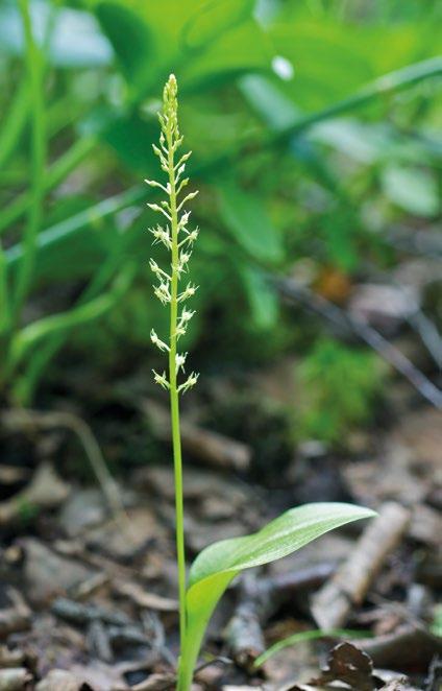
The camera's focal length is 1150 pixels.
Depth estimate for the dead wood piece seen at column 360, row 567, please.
377 mm
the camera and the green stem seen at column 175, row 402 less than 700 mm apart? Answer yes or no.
yes
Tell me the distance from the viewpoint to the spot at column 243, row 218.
450 mm
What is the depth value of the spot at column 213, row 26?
401 mm
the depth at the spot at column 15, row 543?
397 mm
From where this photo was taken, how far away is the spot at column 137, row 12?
406 mm
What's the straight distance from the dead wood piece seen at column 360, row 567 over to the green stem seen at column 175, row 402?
113 mm
